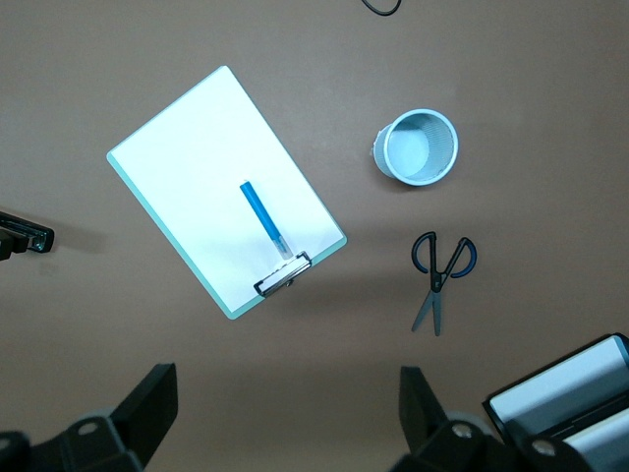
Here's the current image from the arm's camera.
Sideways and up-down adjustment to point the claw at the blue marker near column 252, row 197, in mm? 79 mm left; 73 mm up
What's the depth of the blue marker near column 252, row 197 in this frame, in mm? ~549 mm
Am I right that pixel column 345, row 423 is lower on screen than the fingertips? yes
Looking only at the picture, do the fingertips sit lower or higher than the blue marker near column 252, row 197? lower
